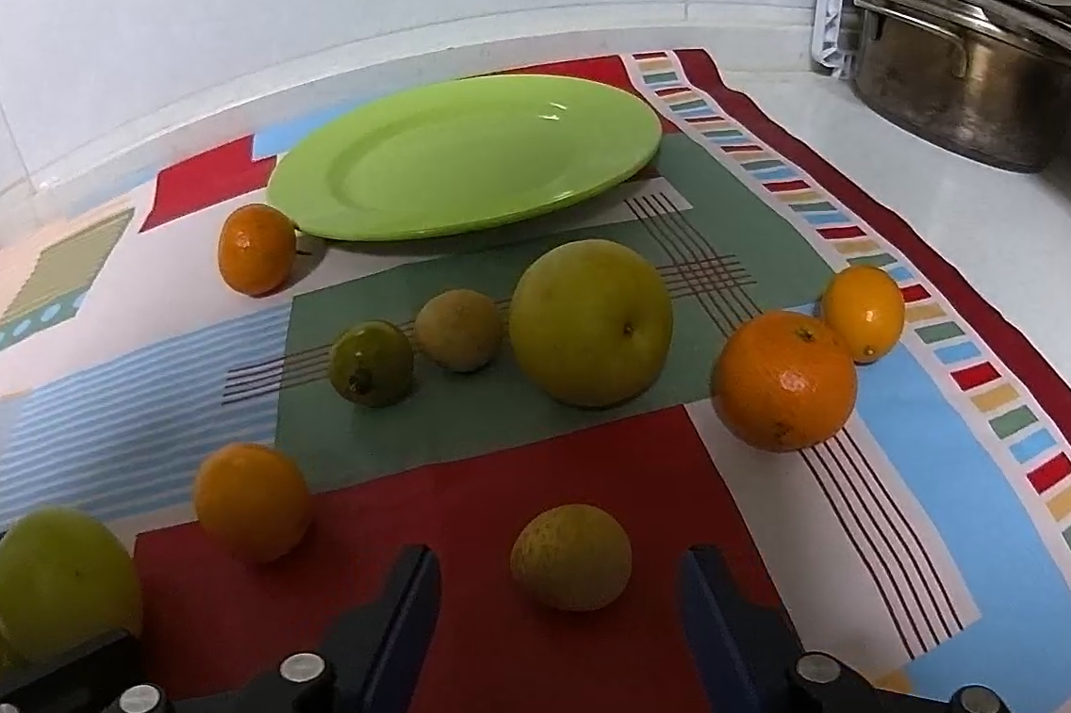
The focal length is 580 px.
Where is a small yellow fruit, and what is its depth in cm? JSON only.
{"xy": [570, 556], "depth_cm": 12.6}
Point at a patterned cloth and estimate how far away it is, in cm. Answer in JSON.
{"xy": [1022, 430], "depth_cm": 16.2}
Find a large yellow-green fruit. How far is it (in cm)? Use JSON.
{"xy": [591, 336], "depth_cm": 15.3}
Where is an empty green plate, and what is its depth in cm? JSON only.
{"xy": [455, 155], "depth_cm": 31.0}
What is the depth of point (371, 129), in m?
0.335
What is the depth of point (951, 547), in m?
0.137
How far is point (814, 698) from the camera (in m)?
0.067
